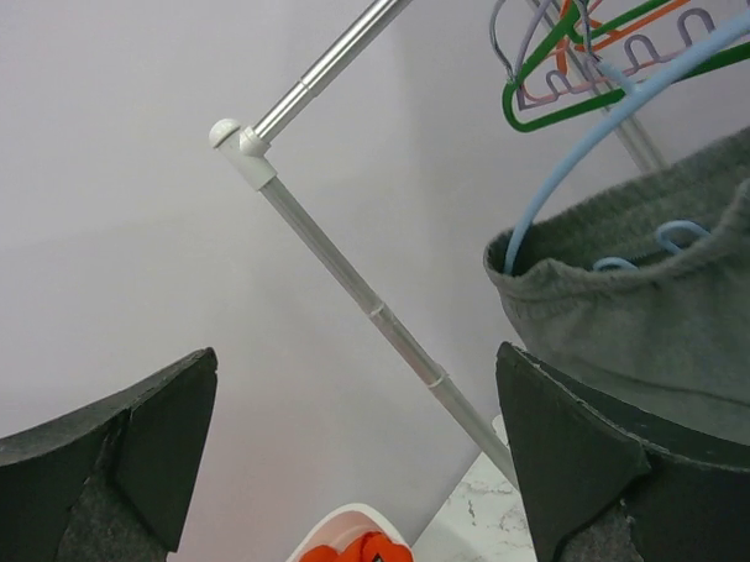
Prompt: How far into the scene is the small black label, counting from the camera?
(A) 37.6 inches
(B) 19.4 inches
Response: (B) 19.4 inches

Prompt: Is the gripper more to the left than the small black label is?
(A) Yes
(B) No
Response: (A) Yes

